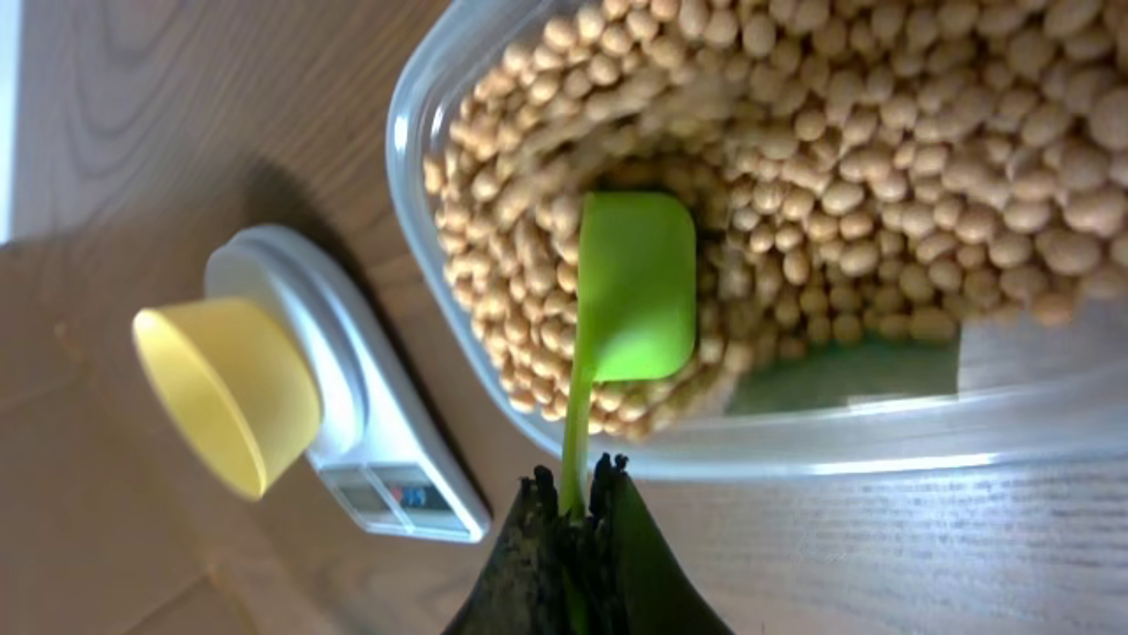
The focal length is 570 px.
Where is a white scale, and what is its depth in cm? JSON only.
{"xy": [378, 455], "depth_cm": 34.8}
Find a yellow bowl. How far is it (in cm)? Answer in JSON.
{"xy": [221, 358], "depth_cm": 27.8}
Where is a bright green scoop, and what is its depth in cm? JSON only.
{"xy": [637, 328], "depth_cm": 11.9}
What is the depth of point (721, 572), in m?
0.247
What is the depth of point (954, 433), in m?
0.098
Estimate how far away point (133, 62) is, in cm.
37.4
